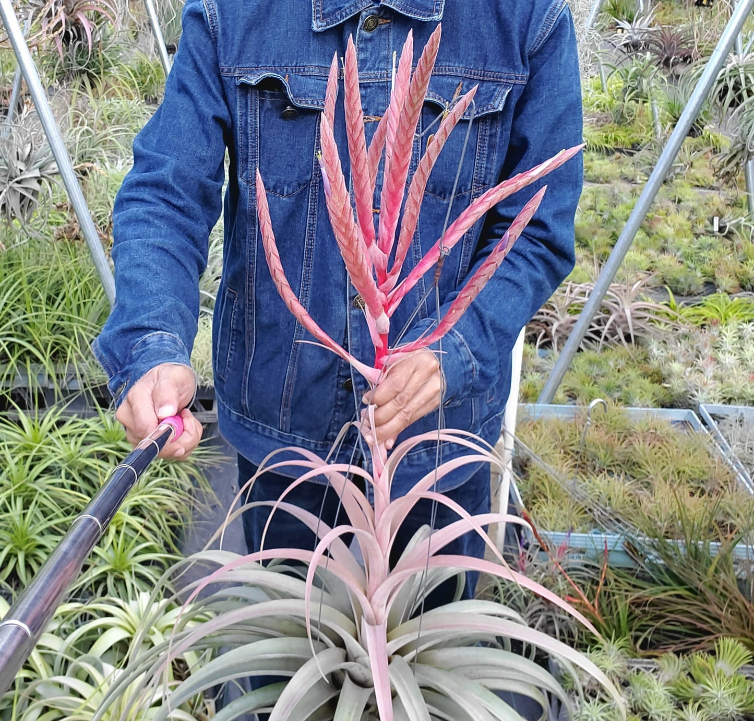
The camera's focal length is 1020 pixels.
Q: How far off is the jacket cuff at (x=140, y=361) from whoever took this picture, in m? Number only.
A: 1.39
Q: the depth at the blue jeans, in m? Number only.
A: 1.87
Q: More than 0.7 m between the camera and the point at (x=552, y=190)?
A: yes
Q: how far between the blue jeans at (x=331, y=517) and the point at (x=291, y=48)
Give it in m. Number only.
A: 0.82
Q: More than 1 m between the camera and the point at (x=419, y=460)?
A: yes
Q: distance camera the point at (x=138, y=310)
Give it in m. Number only.
A: 1.44
